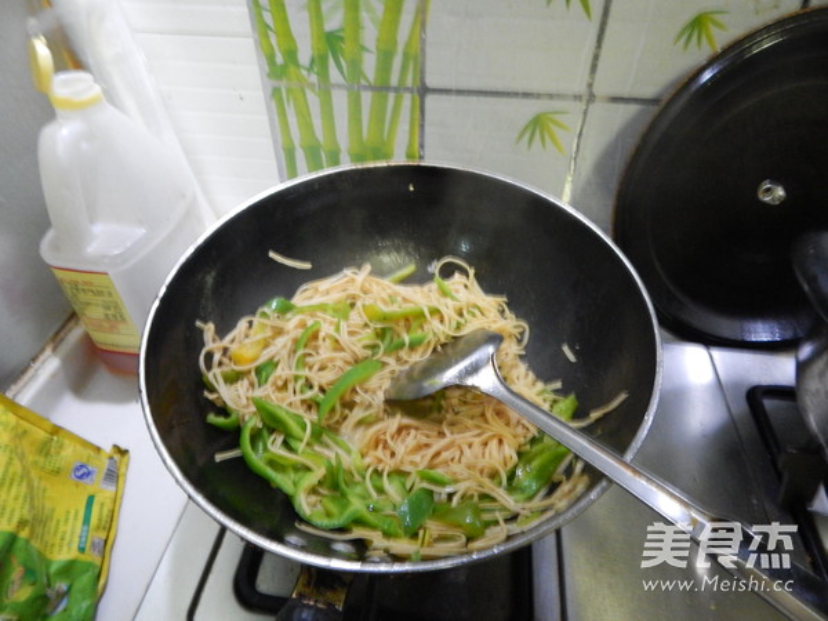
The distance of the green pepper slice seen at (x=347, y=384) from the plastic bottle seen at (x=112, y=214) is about 21.8 cm.
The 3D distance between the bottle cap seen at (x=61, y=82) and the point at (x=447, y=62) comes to 26.7 cm.
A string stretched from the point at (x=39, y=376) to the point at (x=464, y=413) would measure 32.8 cm.
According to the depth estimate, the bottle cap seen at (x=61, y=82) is 48.5 cm from the camera.
